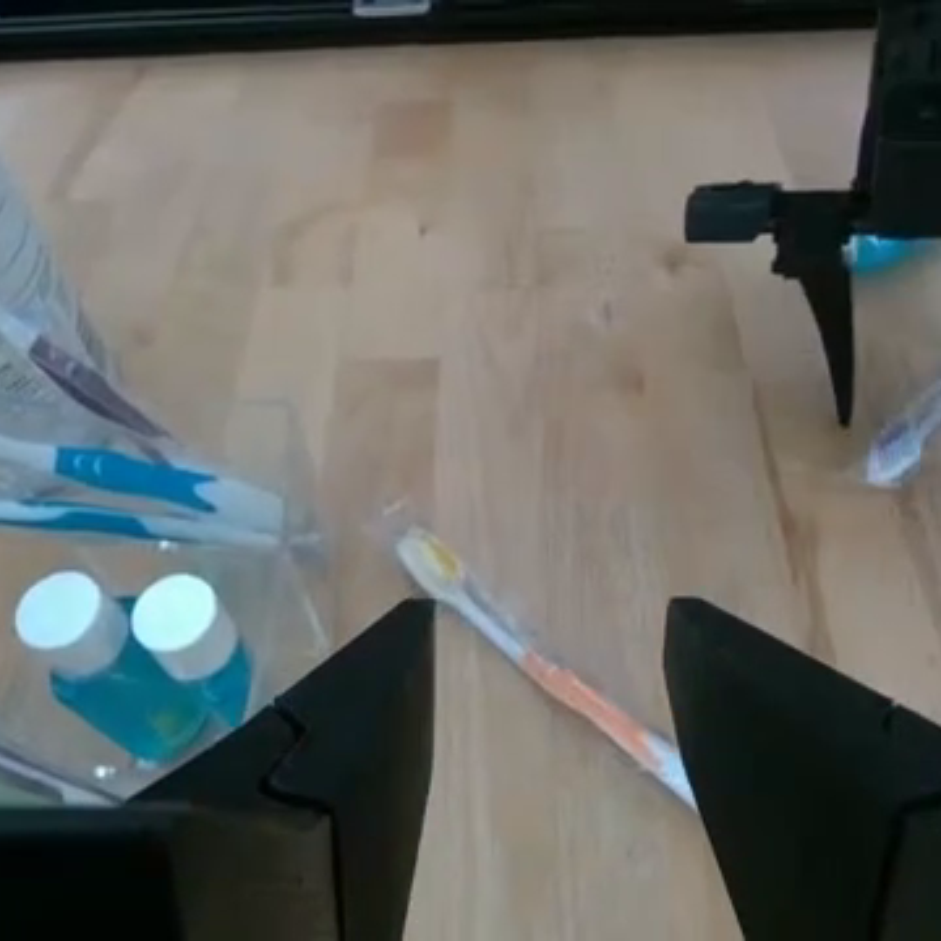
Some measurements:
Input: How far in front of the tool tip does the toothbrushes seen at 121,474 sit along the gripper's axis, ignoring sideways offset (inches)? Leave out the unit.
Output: 5.1
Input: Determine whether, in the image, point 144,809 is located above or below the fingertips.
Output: below
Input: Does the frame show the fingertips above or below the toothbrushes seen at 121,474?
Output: below
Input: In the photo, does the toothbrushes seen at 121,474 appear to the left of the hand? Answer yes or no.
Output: yes
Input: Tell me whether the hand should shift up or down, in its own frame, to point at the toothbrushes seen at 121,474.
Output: down
